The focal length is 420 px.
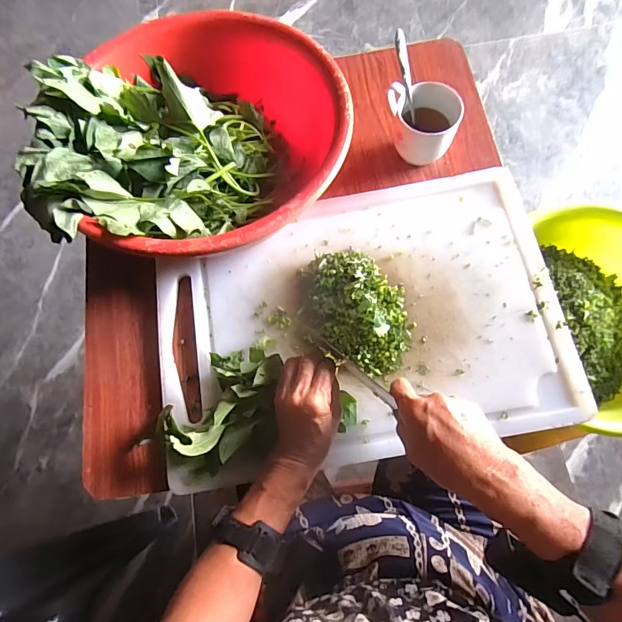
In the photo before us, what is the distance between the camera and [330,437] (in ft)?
1.407

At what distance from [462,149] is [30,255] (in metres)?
1.021

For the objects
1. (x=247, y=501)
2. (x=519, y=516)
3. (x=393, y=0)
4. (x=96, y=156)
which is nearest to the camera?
(x=519, y=516)

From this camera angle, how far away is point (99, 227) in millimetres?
424

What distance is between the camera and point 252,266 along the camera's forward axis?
541 mm

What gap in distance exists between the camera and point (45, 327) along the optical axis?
0.995 meters

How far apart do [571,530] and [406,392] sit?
15.7 cm

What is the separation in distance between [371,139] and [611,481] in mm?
922

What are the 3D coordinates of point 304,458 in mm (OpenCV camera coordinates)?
(-7, 150, 427)

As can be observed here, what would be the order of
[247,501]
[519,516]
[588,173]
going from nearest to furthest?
1. [519,516]
2. [247,501]
3. [588,173]

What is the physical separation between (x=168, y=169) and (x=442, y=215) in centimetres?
34.5

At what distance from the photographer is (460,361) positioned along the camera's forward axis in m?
0.497

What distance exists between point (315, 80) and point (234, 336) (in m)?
0.332

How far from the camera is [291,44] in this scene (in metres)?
0.518

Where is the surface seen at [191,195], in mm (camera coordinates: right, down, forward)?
(-133, -129, 464)

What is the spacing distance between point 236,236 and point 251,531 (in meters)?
0.280

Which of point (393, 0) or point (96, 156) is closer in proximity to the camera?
point (96, 156)

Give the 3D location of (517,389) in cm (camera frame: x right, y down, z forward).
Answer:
(24.1, 9.1, 48.6)

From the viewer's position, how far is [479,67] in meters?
1.255

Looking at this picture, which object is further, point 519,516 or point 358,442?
point 358,442

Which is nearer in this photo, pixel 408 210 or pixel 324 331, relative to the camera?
pixel 324 331

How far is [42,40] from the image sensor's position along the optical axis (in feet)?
4.260

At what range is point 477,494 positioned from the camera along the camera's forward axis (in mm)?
329
